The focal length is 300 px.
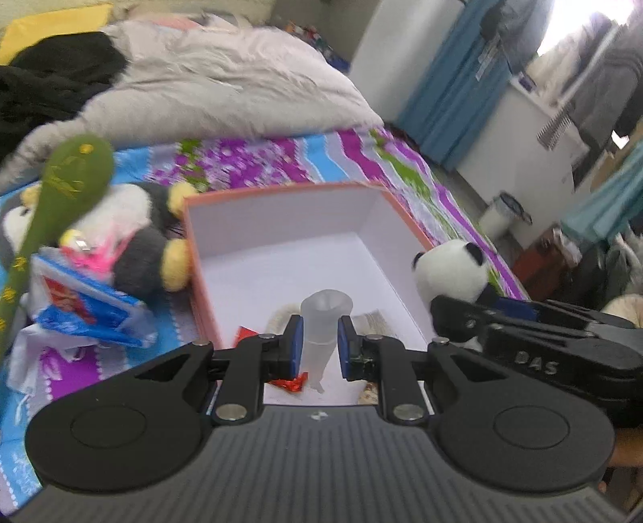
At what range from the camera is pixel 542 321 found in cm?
16.7

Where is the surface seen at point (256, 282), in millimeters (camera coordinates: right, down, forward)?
(-91, 41, 420)

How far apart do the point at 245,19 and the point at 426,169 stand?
1378 mm

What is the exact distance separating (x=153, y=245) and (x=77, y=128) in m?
0.33

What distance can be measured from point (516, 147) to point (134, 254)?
90.33 inches

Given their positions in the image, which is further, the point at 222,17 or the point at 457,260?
the point at 222,17

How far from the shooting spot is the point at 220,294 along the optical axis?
0.39 meters

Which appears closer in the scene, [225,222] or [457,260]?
[457,260]

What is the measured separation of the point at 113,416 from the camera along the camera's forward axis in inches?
1.92

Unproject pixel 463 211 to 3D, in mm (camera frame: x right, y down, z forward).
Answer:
(409, -119, 789)

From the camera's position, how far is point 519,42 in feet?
2.69

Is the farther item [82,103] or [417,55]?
[417,55]

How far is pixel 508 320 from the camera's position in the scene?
13.7 centimetres

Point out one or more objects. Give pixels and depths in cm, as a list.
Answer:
- orange-rimmed box (289, 193): 39.8 cm
- striped purple sheet (281, 161): 59.0 cm
- grey duvet (209, 93): 52.5 cm
- long green plush (68, 181): 24.0 cm
- penguin plush (137, 237): 28.2 cm

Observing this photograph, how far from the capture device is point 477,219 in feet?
6.41

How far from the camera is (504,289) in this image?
0.60 metres

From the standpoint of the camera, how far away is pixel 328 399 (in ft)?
1.12

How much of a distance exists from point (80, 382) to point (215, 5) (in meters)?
1.83
